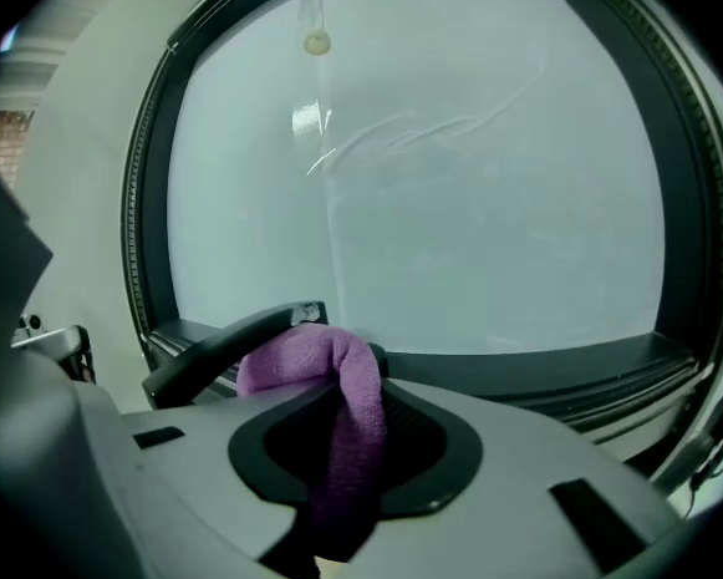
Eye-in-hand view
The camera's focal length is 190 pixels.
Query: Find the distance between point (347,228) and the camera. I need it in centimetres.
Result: 16.4 cm
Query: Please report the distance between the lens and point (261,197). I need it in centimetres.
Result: 18.7 cm
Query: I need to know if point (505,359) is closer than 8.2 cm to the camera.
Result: no
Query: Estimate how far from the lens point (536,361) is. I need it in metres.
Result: 0.123 m
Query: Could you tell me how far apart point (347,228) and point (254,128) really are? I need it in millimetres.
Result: 192 mm
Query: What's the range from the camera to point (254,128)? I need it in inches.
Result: 6.9 in
